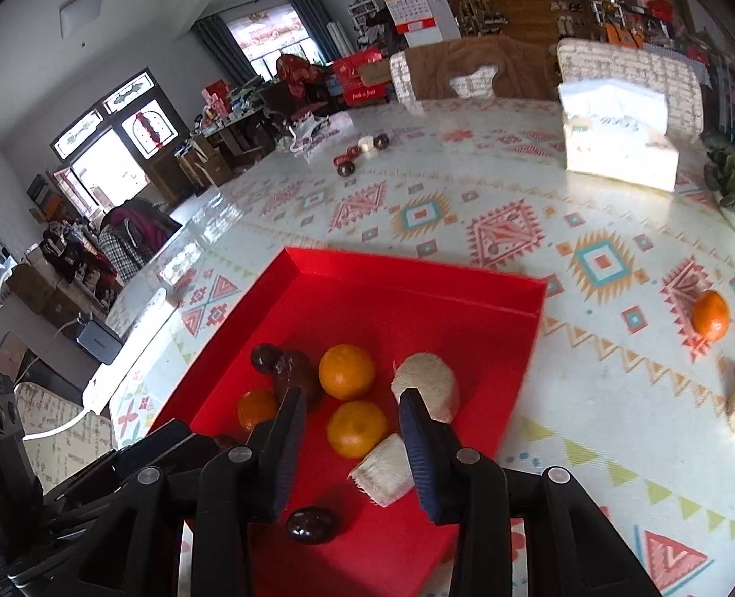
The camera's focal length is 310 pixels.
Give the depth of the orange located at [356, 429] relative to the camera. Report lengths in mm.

152

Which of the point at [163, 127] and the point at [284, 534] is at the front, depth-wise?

point at [284, 534]

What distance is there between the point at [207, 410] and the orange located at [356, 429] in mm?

157

